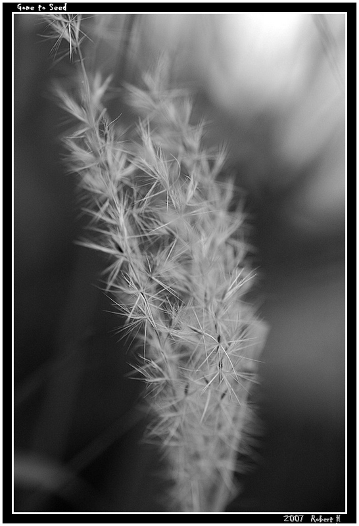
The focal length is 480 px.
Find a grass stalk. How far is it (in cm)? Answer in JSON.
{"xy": [171, 270], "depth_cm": 12.8}
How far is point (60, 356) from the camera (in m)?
0.18
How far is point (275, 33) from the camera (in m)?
0.19
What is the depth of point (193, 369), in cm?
13.4
